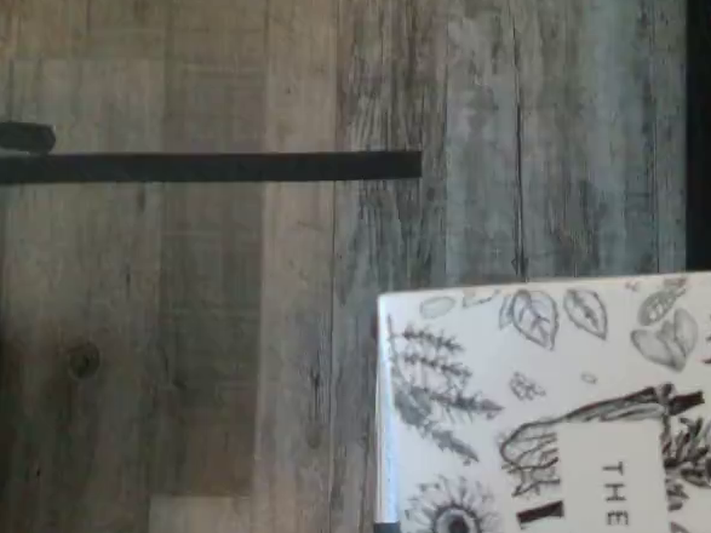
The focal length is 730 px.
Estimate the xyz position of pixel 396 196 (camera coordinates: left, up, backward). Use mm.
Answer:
(-27, 45, -472)

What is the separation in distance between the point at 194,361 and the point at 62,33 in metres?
0.234

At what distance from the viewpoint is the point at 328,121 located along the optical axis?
18.86 inches

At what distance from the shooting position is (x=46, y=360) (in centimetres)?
47.4

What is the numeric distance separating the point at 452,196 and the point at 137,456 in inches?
10.17

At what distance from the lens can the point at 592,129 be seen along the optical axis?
47.1cm

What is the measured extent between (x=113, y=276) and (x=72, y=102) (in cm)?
11.8

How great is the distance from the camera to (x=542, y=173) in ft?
1.540

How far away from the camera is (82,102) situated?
488 millimetres

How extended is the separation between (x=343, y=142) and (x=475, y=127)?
8.6cm

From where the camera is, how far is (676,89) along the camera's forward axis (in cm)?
47.0

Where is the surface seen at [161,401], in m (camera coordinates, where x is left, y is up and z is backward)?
(0.123, -0.086, -0.468)

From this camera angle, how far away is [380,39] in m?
0.482

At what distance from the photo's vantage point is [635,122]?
18.49 inches

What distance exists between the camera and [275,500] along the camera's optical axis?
459 millimetres

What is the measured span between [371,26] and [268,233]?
15.2 cm

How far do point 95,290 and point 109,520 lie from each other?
0.473 ft

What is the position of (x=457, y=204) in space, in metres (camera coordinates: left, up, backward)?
(-0.066, 0.040, -0.470)
